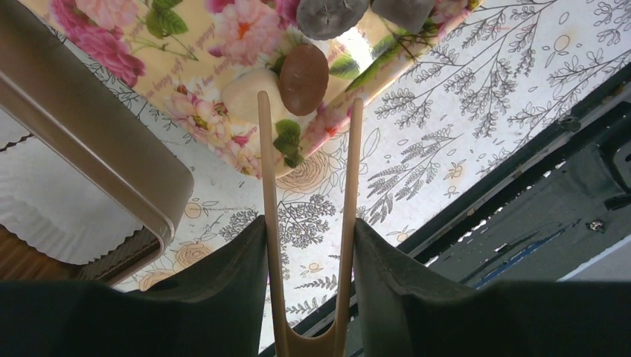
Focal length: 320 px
Turn this picture through a full turn: is the flowered tray at x=178, y=46 then on the left or right of it?

left

If this photo were mirrored side-to-side, on which side of centre would the flowered tray at x=178, y=46 be: left or right?

right

